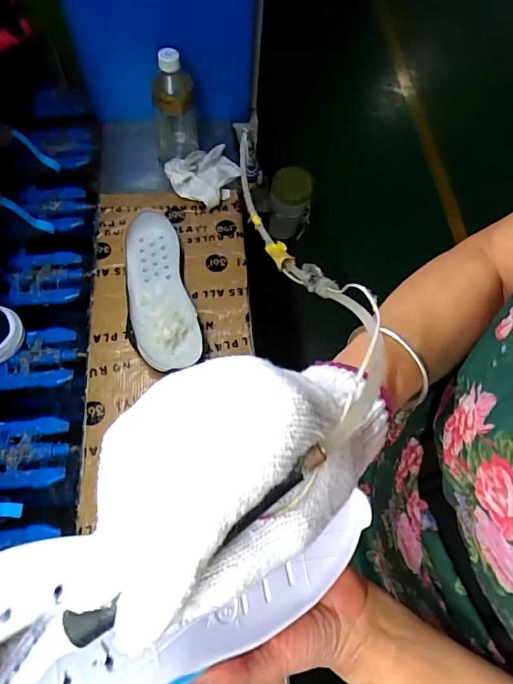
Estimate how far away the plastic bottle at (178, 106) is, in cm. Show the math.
Edge pixels: (168, 47), (179, 157)
Actual size ≈ 16.7 cm
Size in the image = √((179 − 168)² + (157 − 47)²) = 111 px
Focal length ≈ 460 px
Depth = focal length × actual size / size in the image = 460 × 16.7 / 111 = 69.2 cm
